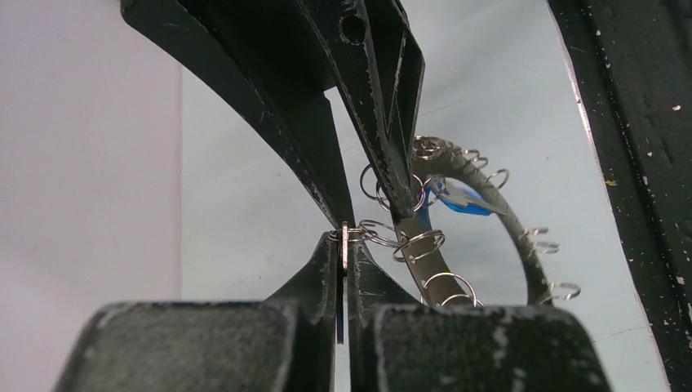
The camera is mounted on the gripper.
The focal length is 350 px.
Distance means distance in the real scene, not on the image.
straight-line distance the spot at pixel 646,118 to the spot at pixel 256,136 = 51.2 cm
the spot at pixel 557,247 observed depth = 30.6 cm
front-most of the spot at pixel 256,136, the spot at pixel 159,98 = the spot at pixel 256,136
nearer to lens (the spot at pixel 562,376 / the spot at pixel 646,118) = the spot at pixel 562,376
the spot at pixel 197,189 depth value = 70.2 cm
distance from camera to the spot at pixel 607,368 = 27.4 cm
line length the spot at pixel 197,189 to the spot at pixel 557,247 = 63.0 cm
